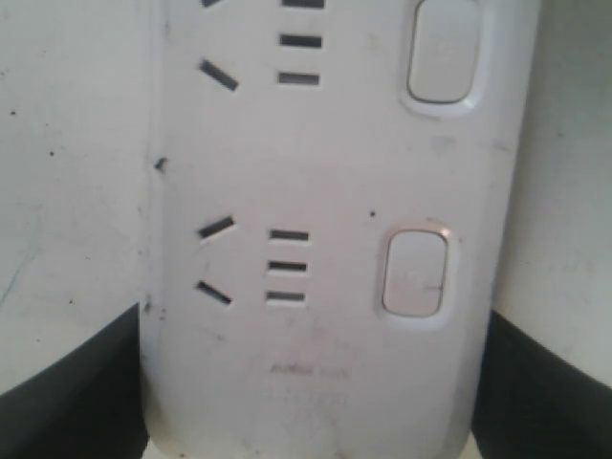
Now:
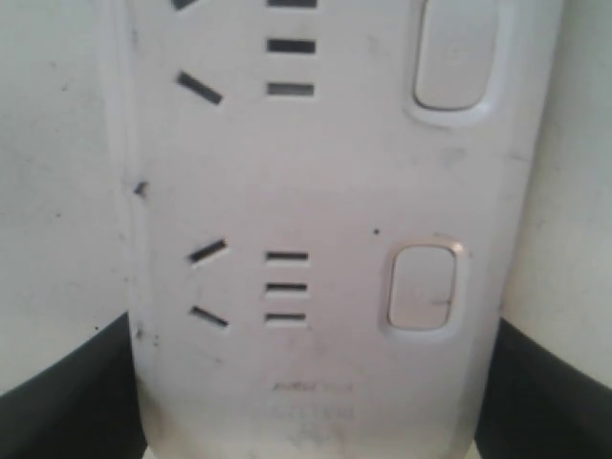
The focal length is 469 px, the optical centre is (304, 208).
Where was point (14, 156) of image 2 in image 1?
[107, 230]
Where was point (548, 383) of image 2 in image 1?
on the gripper
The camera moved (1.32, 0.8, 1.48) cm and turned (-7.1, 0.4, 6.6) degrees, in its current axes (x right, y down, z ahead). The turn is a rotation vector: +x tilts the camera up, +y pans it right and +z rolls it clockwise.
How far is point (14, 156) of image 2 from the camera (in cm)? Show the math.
Match in image 1: (107, 230)
Lens distortion: small
Corrected for the turn = (107, 230) rotated by (7.1, -0.4, -6.6) degrees = (104, 195)
Parallax in x = 104 − 14 = 90 px
Pixels from centre = 104 − 304 = -200 px
Depth = (focal length × move right − pixels from centre × move ahead) ÷ parallax = (469 × 1.32 − (-200) × 1.48) ÷ 90 = (619.08 − (-296)) ÷ 90 = 915.08 ÷ 90 = 10.2 cm
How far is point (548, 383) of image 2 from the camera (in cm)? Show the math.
Match in image 1: it moves with the camera, so can't triangulate
Depth ≈ 7.3 cm
